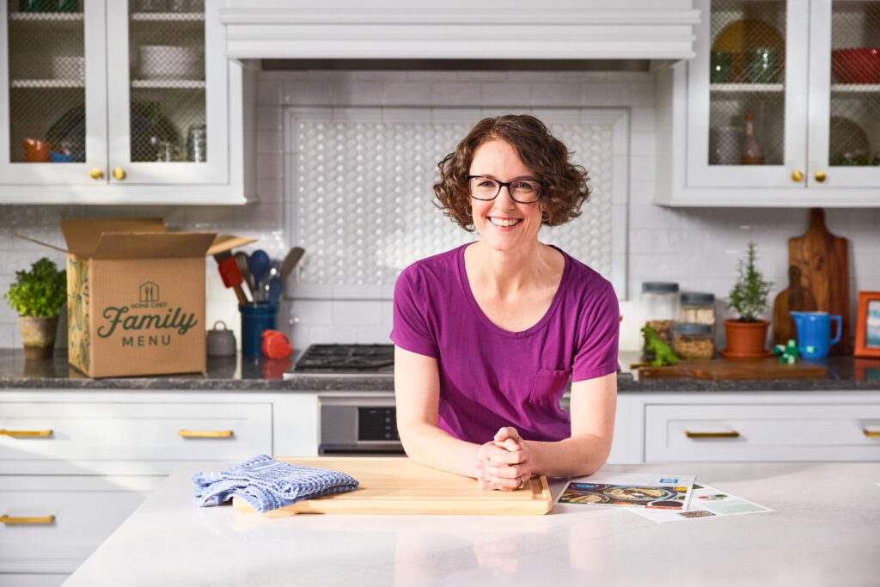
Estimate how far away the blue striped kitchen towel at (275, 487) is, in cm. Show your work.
Opposite edges: (201, 505), (338, 471)
Actual span ≈ 23.1 cm
Apparent span = √((338 − 201)² + (505 − 471)²) = 141 px
Focal length ≈ 900 px
Distance from the camera = focal length × actual span / apparent span = 900 × 23.1 / 141 = 147.4 cm
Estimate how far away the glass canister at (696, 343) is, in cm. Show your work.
Opposite edges: (674, 340), (714, 340)
Actual span ≈ 14.2 cm
Apparent span = 714 − 674 = 40 px
Distance from the camera = focal length × actual span / apparent span = 900 × 14.2 / 40 = 319.5 cm
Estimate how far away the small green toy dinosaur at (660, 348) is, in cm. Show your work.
Opposite edges: (648, 324), (661, 366)
Actual span ≈ 14.3 cm
Apparent span = √((661 − 648)² + (366 − 324)²) = 44 px
Distance from the camera = focal length × actual span / apparent span = 900 × 14.3 / 44 = 292.5 cm
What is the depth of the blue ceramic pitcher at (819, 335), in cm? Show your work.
Opposite edges: (792, 319), (842, 320)
Actual span ≈ 17.6 cm
Apparent span = √((842 − 792)² + (320 − 319)²) = 50 px
Distance from the camera = focal length × actual span / apparent span = 900 × 17.6 / 50 = 316.8 cm
